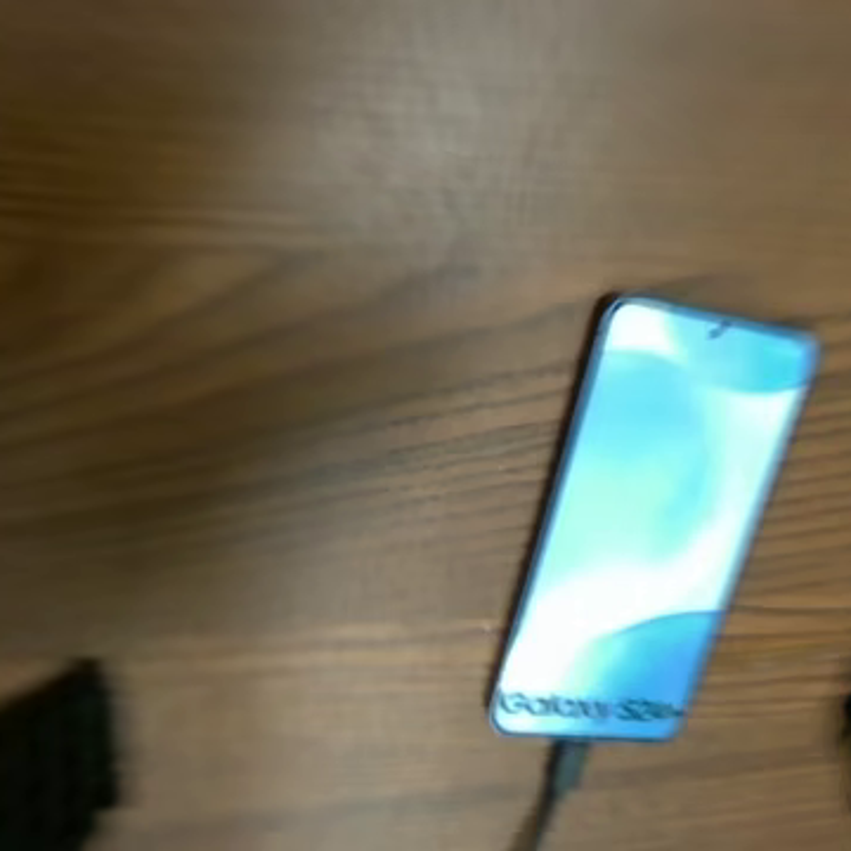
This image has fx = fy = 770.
<question>tcp to the phone seen at [693, 377] along the approach axis, how far
A rough figure will do.</question>
<answer>about 15 cm</answer>
<question>How far across, left or right, is the phone seen at [693, 377] from the jaws? A rough figure will do.</question>
<answer>right by 7 cm</answer>
